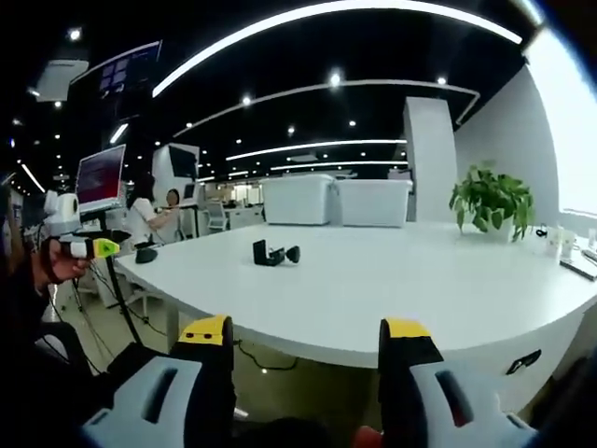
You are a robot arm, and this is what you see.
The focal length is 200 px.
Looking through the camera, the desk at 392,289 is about 28.3 cm away.
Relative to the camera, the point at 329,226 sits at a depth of 102.7 cm.
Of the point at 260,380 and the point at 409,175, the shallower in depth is the point at 260,380.
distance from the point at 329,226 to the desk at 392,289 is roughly 75.0 cm
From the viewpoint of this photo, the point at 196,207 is 193.9 cm away.
